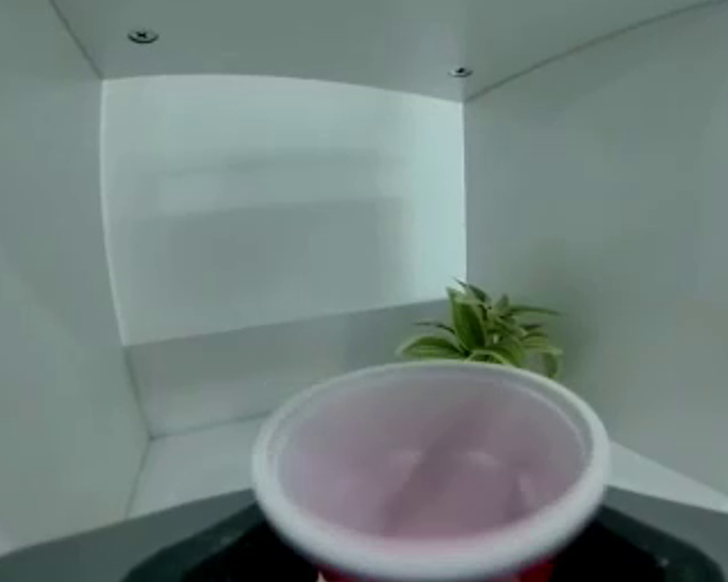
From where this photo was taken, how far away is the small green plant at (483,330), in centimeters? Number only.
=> 16.9
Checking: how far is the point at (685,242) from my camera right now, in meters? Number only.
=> 0.113
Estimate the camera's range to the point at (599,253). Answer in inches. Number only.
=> 6.2
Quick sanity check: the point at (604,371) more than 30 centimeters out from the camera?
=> no
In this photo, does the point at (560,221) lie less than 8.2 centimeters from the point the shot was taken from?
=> no
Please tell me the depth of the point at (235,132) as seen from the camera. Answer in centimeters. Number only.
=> 27.8
